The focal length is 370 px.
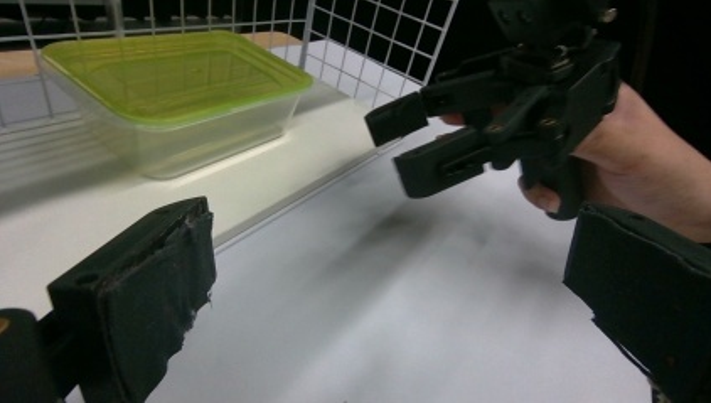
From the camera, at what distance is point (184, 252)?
0.246ft

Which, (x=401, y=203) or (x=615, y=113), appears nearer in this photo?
(x=615, y=113)

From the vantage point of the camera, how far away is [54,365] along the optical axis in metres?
0.053

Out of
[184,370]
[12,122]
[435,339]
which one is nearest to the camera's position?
[184,370]

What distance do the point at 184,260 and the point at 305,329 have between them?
5.27 inches

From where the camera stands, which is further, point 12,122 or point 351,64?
point 351,64

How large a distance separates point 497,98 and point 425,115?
0.150 feet

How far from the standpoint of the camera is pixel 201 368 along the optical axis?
16.7 cm

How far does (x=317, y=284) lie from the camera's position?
0.726 ft

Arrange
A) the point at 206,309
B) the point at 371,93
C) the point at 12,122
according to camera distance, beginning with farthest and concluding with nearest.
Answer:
the point at 371,93, the point at 12,122, the point at 206,309

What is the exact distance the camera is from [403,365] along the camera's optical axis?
195 millimetres

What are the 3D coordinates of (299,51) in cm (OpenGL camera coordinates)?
(-7.6, 20.2, -49.2)

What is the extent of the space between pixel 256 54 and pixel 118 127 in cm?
13.3

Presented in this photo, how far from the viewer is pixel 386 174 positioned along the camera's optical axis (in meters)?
0.335

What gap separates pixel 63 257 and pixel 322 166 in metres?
0.175

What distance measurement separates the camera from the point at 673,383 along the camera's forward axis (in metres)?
0.066

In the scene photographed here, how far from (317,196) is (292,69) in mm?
102

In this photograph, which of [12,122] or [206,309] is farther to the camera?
[12,122]

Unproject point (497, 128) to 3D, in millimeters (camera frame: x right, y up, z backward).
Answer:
(64, 32, -163)

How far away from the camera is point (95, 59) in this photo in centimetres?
24.8

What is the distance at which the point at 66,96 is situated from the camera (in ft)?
0.891

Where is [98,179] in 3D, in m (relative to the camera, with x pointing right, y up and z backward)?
(-0.154, 0.013, -0.218)

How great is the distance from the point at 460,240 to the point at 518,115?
0.141 m
